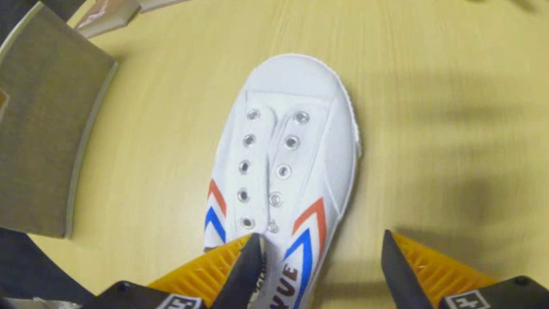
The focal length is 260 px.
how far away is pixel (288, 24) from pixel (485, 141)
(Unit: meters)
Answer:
0.239 m
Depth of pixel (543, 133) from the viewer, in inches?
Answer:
5.8 in
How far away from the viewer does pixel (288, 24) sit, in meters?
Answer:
0.253 m
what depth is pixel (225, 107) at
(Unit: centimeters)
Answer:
24.6 cm
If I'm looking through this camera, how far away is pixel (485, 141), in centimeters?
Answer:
16.6 cm
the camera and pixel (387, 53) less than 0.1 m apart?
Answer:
no
